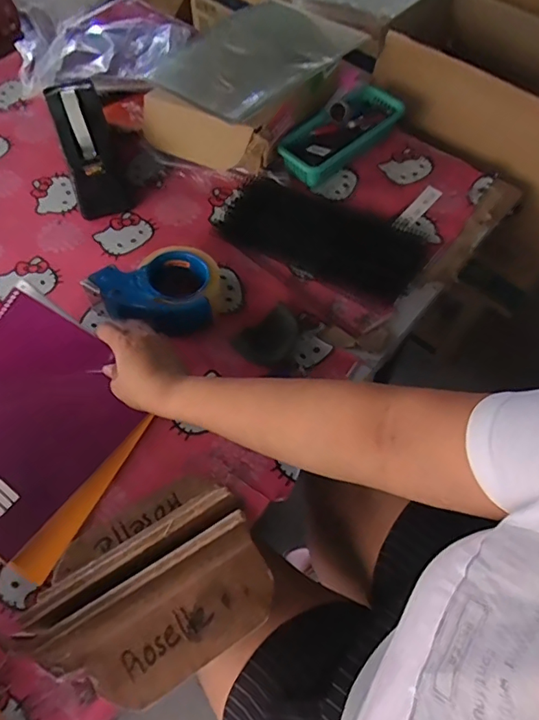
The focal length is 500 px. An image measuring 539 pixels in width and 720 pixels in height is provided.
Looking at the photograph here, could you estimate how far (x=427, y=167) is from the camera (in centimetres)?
77.8

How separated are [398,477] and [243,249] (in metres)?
0.43

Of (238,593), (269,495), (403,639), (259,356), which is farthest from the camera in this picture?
(259,356)

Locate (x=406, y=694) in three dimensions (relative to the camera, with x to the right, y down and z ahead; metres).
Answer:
(0.073, 0.177, 0.265)

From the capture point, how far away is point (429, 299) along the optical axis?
0.68 m

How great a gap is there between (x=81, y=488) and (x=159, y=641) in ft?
0.60

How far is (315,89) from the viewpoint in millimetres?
835

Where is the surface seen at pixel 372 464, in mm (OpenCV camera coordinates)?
(83, 84, 402)

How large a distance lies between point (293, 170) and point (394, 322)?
0.959 feet

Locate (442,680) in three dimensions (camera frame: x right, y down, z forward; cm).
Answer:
(8.7, 16.0, 25.0)

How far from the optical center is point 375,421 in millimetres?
399

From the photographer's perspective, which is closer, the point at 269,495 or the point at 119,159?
the point at 269,495

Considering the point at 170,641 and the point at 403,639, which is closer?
the point at 403,639

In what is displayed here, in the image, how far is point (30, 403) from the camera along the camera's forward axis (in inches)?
21.79

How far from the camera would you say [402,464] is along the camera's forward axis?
1.227ft

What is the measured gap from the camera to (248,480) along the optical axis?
0.56m

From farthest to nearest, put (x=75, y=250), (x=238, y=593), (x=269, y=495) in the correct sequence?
(x=75, y=250) → (x=269, y=495) → (x=238, y=593)

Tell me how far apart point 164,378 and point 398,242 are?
403 mm

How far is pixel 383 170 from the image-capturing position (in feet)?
2.56

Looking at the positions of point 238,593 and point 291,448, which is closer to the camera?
point 291,448

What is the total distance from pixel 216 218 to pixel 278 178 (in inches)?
4.47

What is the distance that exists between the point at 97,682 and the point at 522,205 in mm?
873

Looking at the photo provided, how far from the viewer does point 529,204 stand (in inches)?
32.14
